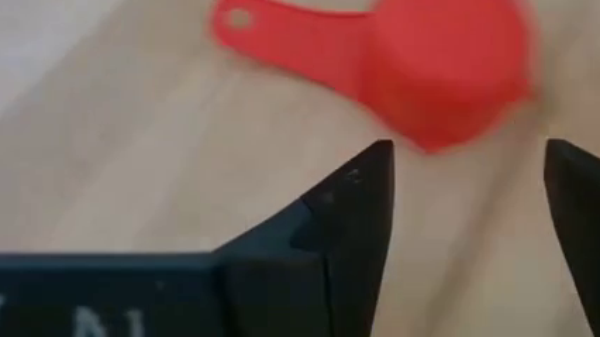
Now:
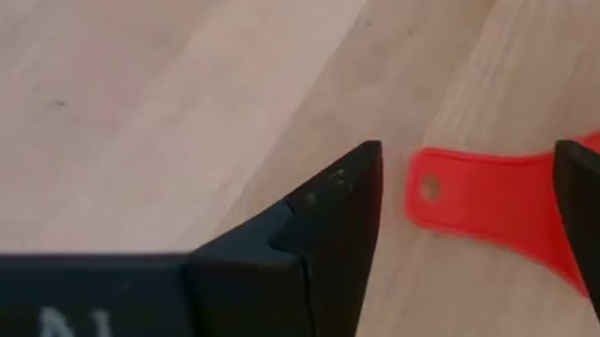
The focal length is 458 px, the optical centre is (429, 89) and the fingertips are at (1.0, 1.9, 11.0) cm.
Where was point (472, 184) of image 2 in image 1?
[286, 27]
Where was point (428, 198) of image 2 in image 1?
[238, 27]
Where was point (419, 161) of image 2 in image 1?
out of view
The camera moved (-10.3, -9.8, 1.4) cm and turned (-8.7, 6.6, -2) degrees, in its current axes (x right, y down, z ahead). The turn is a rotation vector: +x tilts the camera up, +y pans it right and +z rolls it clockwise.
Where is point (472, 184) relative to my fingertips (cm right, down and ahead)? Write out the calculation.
In image 1: (286, 27)
Lens distortion: small
With the camera's turn undone = (286, 27) rotated by (8.7, -6.6, 2) degrees = (223, -57)
Parallax in x = 223 - 472 = -249 px
Pixels from centre = 223 - 429 = -206 px
Depth = (focal length · move right - pixels from centre · move ahead) / parallax = (458 · (-10.3) - (-206) · 1.4) / (-249) = (-4717.4 - (-288.4)) / (-249) = -4429 / (-249) = 17.8 cm
Right of the camera = (x - centre x) · depth / focal length = (472 - 429) · 17.8 / 458 = 1.7 cm
Down from the camera = (y - centre y) · depth / focal length = (184 - 89) · 17.8 / 458 = 3.7 cm
From the fingertips = (right, down, depth) - fingertips = (1.7, 3.7, 17.8) - (1.0, 1.9, 11.0) = (0.7, 1.8, 6.8) cm
Would closing now pinch that exact spot? no
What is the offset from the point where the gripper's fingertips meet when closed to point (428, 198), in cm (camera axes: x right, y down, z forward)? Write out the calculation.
In image 1: (238, 27)
Lens distortion: small
With the camera's turn undone = (238, 27) rotated by (8.7, -6.6, 2) degrees = (168, -60)
Parallax in x = 168 - 428 = -260 px
Pixels from centre = 168 - 429 = -261 px
Depth = (focal length · move right - pixels from centre · move ahead) / parallax = (458 · (-10.3) - (-261) · 1.4) / (-260) = (-4717.4 - (-365.4)) / (-260) = -4352 / (-260) = 16.7 cm
Right of the camera = (x - centre x) · depth / focal length = (428 - 429) · 16.7 / 458 = 0.0 cm
Down from the camera = (y - centre y) · depth / focal length = (198 - 89) · 16.7 / 458 = 4.0 cm
From the fingertips = (right, down, depth) - fingertips = (0.0, 4.0, 16.7) - (1.0, 1.9, 11.0) = (-1.0, 2.1, 5.7) cm
Would closing now pinch that exact spot? no
